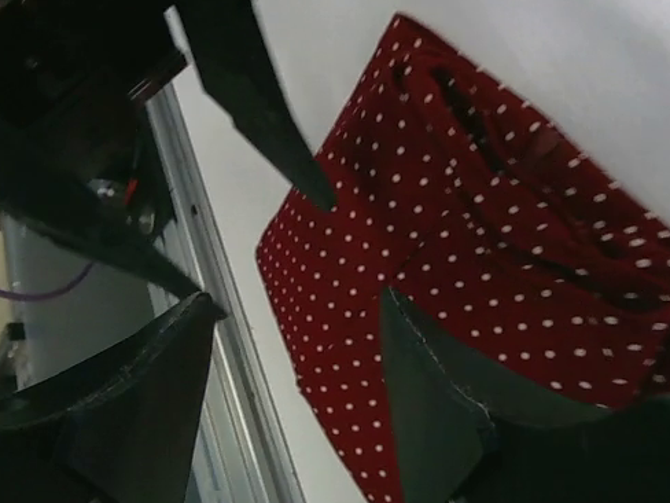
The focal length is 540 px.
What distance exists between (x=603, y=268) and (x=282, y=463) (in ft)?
0.86

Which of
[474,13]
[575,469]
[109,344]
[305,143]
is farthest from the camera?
[109,344]

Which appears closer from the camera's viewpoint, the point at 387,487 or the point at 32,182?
the point at 32,182

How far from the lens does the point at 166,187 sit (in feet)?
1.70

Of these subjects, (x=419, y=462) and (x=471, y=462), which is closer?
(x=471, y=462)

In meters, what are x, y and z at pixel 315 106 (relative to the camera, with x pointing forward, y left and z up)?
(0.366, 0.014, 0.099)

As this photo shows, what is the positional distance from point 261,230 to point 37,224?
248mm

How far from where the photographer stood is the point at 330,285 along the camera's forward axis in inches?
13.02

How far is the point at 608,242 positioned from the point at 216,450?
1.143 feet

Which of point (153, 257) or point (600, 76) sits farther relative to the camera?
point (600, 76)

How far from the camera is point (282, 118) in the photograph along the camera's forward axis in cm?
19.0

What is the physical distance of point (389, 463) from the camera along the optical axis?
0.29 meters

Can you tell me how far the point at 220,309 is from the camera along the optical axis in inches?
17.55

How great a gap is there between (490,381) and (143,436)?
5.6cm

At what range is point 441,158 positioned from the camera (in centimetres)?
28.2

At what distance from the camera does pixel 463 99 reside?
27.7 centimetres

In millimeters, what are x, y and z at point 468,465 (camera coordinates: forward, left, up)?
(63, -15, -24)

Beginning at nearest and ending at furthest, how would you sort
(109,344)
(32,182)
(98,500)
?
(98,500)
(32,182)
(109,344)

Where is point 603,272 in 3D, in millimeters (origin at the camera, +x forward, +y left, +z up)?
(227, -111, -9)

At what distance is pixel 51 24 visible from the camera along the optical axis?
150 millimetres

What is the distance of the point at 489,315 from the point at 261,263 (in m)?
0.17

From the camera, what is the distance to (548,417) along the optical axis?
6.6 centimetres

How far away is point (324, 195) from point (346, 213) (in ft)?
0.35
